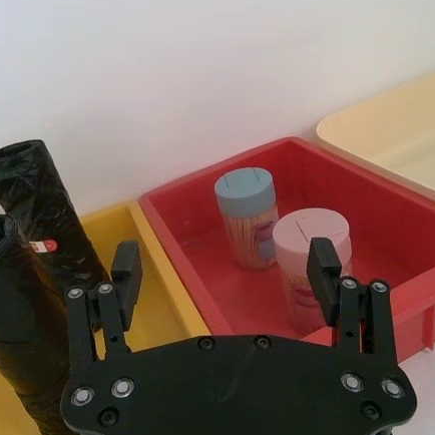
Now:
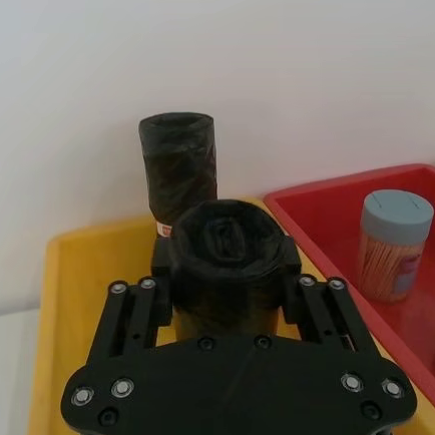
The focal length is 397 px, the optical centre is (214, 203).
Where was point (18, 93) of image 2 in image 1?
out of view
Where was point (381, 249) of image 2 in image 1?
[236, 223]
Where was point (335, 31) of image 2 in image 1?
[167, 39]
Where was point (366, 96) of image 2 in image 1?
[218, 89]
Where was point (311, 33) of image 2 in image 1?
[144, 45]
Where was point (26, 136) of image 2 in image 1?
out of view
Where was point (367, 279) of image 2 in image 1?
[237, 252]
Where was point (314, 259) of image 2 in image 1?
[165, 244]
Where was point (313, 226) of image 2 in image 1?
[196, 213]
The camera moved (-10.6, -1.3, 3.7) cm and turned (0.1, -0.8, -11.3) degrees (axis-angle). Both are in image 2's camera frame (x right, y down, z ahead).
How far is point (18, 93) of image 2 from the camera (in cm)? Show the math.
In image 1: out of view, so can't triangulate
Estimated depth ≈ 26.9 cm
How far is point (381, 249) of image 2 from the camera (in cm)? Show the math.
In image 1: (236, 223)
Lens distortion: small
Corrected for the turn = (236, 223) rotated by (-0.1, 0.8, 11.3) degrees = (237, 228)
Parallax in x = 237 − 381 = -144 px
Pixels from centre = 237 − 214 = 23 px
Depth = (focal length × move right − pixels from centre × move ahead) ÷ parallax = (397 × (-10.6) − 23 × 3.7) ÷ (-144) = (-4208.2 − 85.1) ÷ (-144) = -4293.3 ÷ (-144) = 29.8 cm
